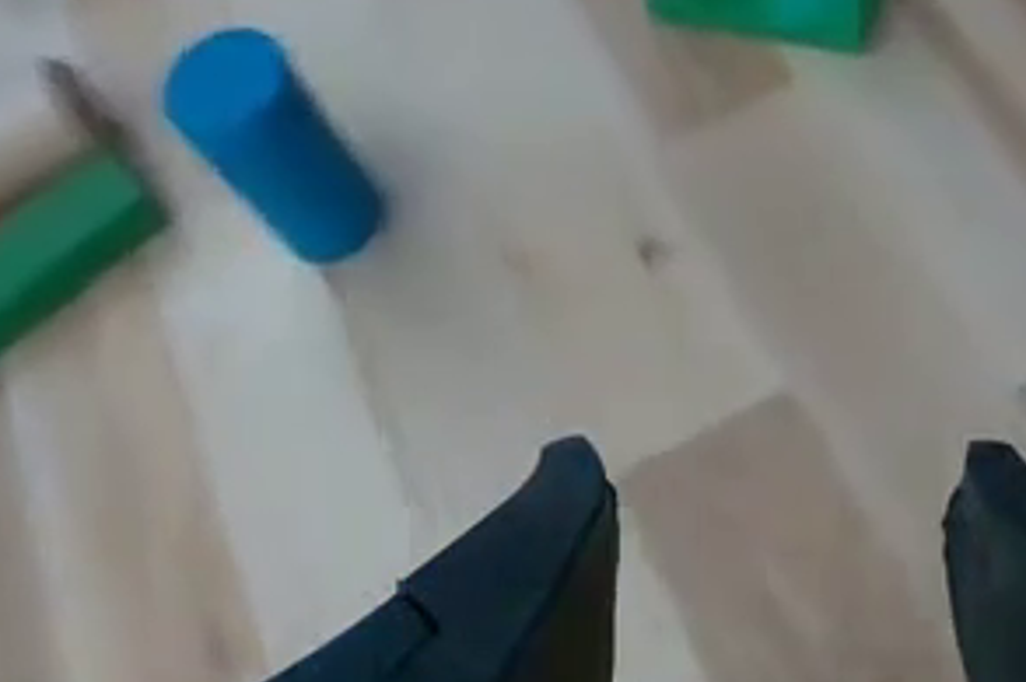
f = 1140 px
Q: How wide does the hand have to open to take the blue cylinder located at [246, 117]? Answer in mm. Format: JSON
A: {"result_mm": 26}
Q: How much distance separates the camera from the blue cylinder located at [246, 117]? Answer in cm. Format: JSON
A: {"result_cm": 24.2}
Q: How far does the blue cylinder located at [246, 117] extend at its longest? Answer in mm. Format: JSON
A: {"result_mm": 64}
